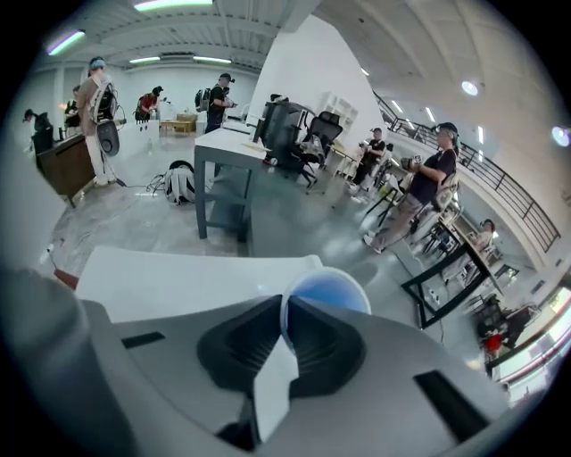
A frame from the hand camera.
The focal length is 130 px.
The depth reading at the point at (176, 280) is 14 centimeters.
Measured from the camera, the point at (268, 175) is 180 centimeters away.
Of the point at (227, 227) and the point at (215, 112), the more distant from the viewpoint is the point at (215, 112).
